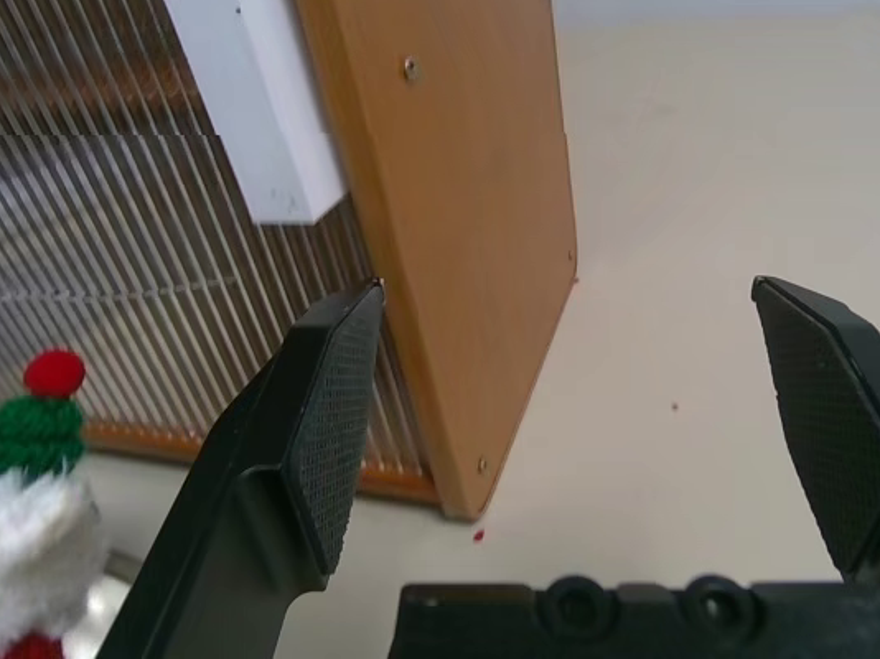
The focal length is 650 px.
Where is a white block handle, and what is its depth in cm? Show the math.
Pixel: (259, 101)
Edge pixels: (209, 117), (313, 86)
Apparent size = sqrt((313 - 209)^2 + (117 - 86)^2) = 109 px
Real size: about 2.5 cm
Distance = focal length * real size / apparent size = 650 * 2.5 / 109 = 14.9 cm
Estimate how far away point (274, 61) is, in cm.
13.5
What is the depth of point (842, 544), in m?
0.077
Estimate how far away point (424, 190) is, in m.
0.170
